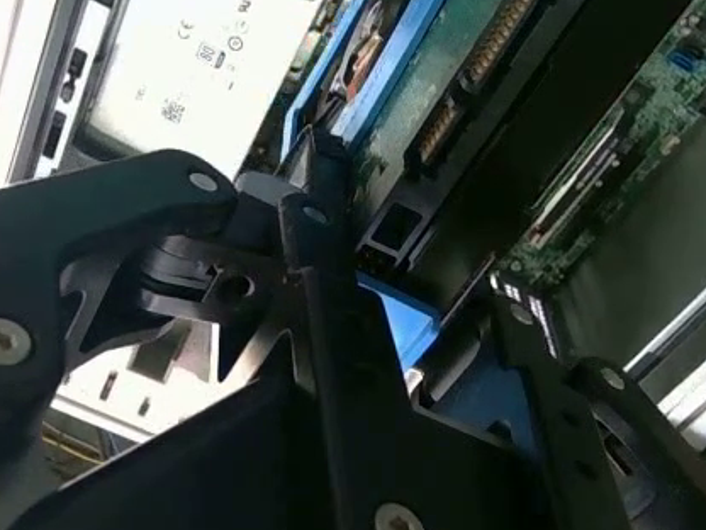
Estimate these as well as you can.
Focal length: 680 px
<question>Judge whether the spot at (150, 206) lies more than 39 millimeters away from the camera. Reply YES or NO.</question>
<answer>YES.</answer>
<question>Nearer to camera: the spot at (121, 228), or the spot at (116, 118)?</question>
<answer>spot at (121, 228)</answer>
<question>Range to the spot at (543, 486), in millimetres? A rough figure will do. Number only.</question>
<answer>83</answer>
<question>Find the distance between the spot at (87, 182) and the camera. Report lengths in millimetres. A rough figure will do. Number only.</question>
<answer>94</answer>
